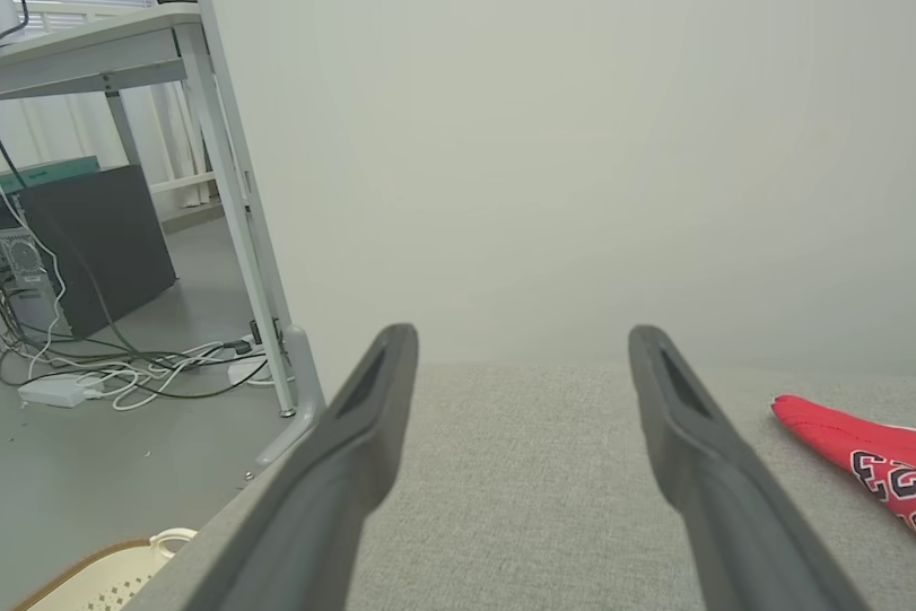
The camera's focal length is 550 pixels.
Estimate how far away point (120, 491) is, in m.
0.907
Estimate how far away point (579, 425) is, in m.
0.384
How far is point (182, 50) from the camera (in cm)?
92.3
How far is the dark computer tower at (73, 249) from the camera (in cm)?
155.4
